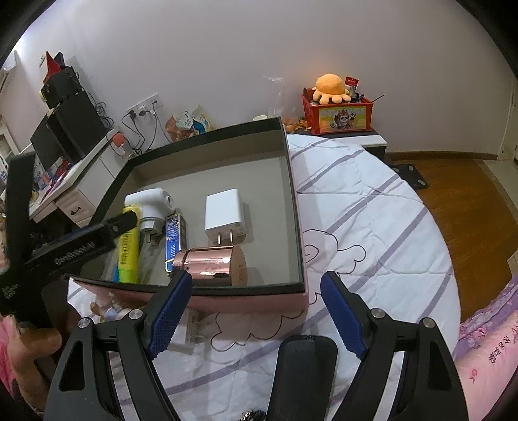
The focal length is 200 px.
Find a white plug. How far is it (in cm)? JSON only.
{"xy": [223, 208], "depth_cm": 21.0}
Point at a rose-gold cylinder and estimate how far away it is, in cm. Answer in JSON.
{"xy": [211, 266], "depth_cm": 14.3}
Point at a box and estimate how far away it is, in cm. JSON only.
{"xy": [333, 117], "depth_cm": 80.2}
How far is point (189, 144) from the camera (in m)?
0.287
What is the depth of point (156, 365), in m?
0.140
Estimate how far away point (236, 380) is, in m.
0.124
